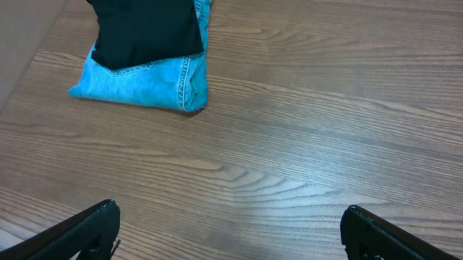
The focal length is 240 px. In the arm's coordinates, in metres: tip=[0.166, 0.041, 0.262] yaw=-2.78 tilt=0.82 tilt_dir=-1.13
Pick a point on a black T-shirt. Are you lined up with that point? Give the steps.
Black T-shirt: at (150, 32)
Where the gripper would land if lowered straight down: (245, 217)
Gap right in the picture ≈ -0.153 m
Gap up in the picture ≈ 0.287 m
Picture right, in the arm's axes = (cos(yaw), sin(yaw)) = (cos(-2.78), sin(-2.78)) = (-0.935, -0.354)
Picture up, in the arm's axes = (-sin(yaw), cos(yaw)) = (0.354, -0.935)
Move = gap right * picture right + gap up * picture up = -0.153 * (-0.935, -0.354) + 0.287 * (0.354, -0.935) = (0.245, -0.214) m
Goal = tip + move = (0.166, 0.041) + (0.245, -0.214) = (0.411, -0.173) m
Length of the move = sqrt(0.245^2 + (-0.214)^2) = 0.325 m
Lined up (within 0.02 m)? 0.325 >= 0.02, so no
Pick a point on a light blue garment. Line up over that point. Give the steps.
Light blue garment: at (164, 83)
Where the gripper would land if lowered straight down: (245, 217)
Gap right in the picture ≈ -0.135 m
Gap up in the picture ≈ 0.214 m
Picture right, in the arm's axes = (cos(yaw), sin(yaw)) = (cos(-2.78), sin(-2.78)) = (-0.935, -0.354)
Picture up, in the arm's axes = (-sin(yaw), cos(yaw)) = (0.354, -0.935)
Move = gap right * picture right + gap up * picture up = -0.135 * (-0.935, -0.354) + 0.214 * (0.354, -0.935) = (0.202, -0.152) m
Goal = tip + move = (0.166, 0.041) + (0.202, -0.152) = (0.368, -0.111) m
Length of the move = sqrt(0.202^2 + (-0.152)^2) = 0.253 m
Lined up to begin with (within 0.02 m)? 0.253 >= 0.02, so no
